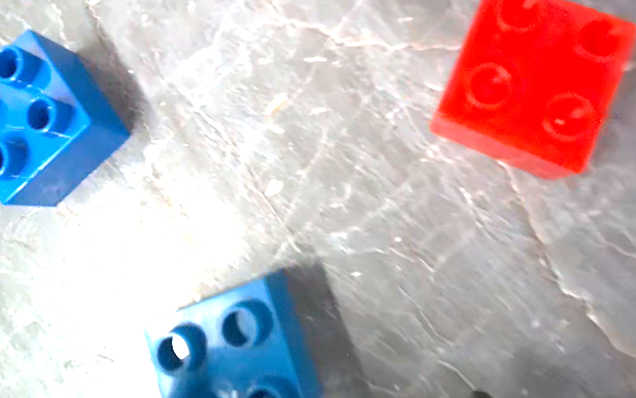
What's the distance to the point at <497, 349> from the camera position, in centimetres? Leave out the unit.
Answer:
11.7
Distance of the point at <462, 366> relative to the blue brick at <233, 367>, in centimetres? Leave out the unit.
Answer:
5.5
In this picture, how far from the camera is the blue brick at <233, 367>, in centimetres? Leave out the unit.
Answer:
10.6
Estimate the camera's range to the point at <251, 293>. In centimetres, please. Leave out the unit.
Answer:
10.6
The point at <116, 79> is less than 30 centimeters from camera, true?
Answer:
Yes.
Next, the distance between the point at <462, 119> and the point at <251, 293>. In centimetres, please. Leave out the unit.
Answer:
5.9
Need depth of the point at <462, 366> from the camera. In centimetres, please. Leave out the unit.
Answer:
11.8
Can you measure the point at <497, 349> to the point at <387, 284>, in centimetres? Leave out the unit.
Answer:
2.9
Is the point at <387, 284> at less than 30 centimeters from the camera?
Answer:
Yes.
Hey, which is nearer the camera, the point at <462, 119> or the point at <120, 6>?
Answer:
point at <462, 119>
